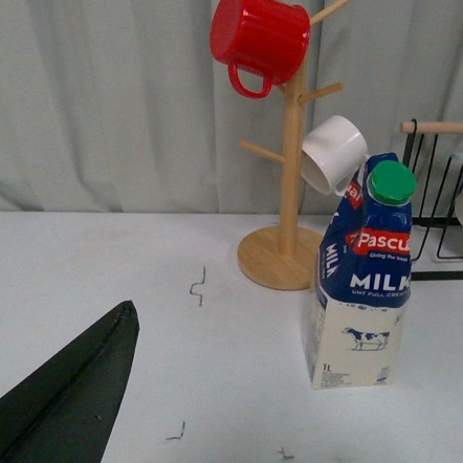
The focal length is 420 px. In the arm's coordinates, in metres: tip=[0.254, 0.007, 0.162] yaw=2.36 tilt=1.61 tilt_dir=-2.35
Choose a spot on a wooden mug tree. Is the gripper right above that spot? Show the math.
Wooden mug tree: pixel (278, 254)
Spot straight below the gripper: below the image
Gap right in the image ≈ 0.018 m
Gap up in the image ≈ 0.373 m
Image right, in the arm's axes = (cos(yaw), sin(yaw)) = (cos(2.36), sin(2.36)) = (-0.710, 0.704)
Image up, in the arm's axes = (-sin(yaw), cos(yaw)) = (-0.704, -0.710)
Move = gap right × image right + gap up × image up = 0.018 × (-0.710, 0.704) + 0.373 × (-0.704, -0.710) = (-0.275, -0.252) m
Target = tip + move = (0.254, 0.007) + (-0.275, -0.252) = (-0.021, -0.245) m
Distance to move = √((-0.275)² + (-0.252)²) = 0.373 m
Lined up (within 0.02 m)? 0.373 ≥ 0.02, so no
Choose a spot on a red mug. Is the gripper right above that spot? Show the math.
Red mug: pixel (259, 36)
Spot straight below the gripper: below the image
Gap right in the image ≈ -0.014 m
Gap up in the image ≈ 0.308 m
Image right, in the arm's axes = (cos(yaw), sin(yaw)) = (cos(2.36), sin(2.36)) = (-0.710, 0.704)
Image up, in the arm's axes = (-sin(yaw), cos(yaw)) = (-0.704, -0.710)
Move = gap right × image right + gap up × image up = -0.014 × (-0.710, 0.704) + 0.308 × (-0.704, -0.710) = (-0.207, -0.229) m
Target = tip + move = (0.254, 0.007) + (-0.207, -0.229) = (0.047, -0.222) m
Distance to move = √((-0.207)² + (-0.229)²) = 0.309 m
Lined up (within 0.02 m)? 0.309 ≥ 0.02, so no
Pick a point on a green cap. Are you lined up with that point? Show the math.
Green cap: pixel (392, 182)
Spot straight below the gripper: below the image
Gap right in the image ≈ 0.079 m
Gap up in the image ≈ 0.181 m
Image right, in the arm's axes = (cos(yaw), sin(yaw)) = (cos(2.36), sin(2.36)) = (-0.710, 0.704)
Image up, in the arm's axes = (-sin(yaw), cos(yaw)) = (-0.704, -0.710)
Move = gap right × image right + gap up × image up = 0.079 × (-0.710, 0.704) + 0.181 × (-0.704, -0.710) = (-0.184, -0.073) m
Target = tip + move = (0.254, 0.007) + (-0.184, -0.073) = (0.070, -0.066) m
Distance to move = √((-0.184)² + (-0.073)²) = 0.198 m
Lined up (within 0.02 m)? 0.198 ≥ 0.02, so no
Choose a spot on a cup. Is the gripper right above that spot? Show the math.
Cup: pixel (333, 148)
Spot straight below the gripper: below the image
Gap right in the image ≈ 0.073 m
Gap up in the image ≈ 0.371 m
Image right, in the arm's axes = (cos(yaw), sin(yaw)) = (cos(2.36), sin(2.36)) = (-0.710, 0.704)
Image up, in the arm's axes = (-sin(yaw), cos(yaw)) = (-0.704, -0.710)
Move = gap right × image right + gap up × image up = 0.073 × (-0.710, 0.704) + 0.371 × (-0.704, -0.710) = (-0.313, -0.212) m
Target = tip + move = (0.254, 0.007) + (-0.313, -0.212) = (-0.059, -0.205) m
Distance to move = √((-0.313)² + (-0.212)²) = 0.378 m
Lined up (within 0.02 m)? 0.378 ≥ 0.02, so no
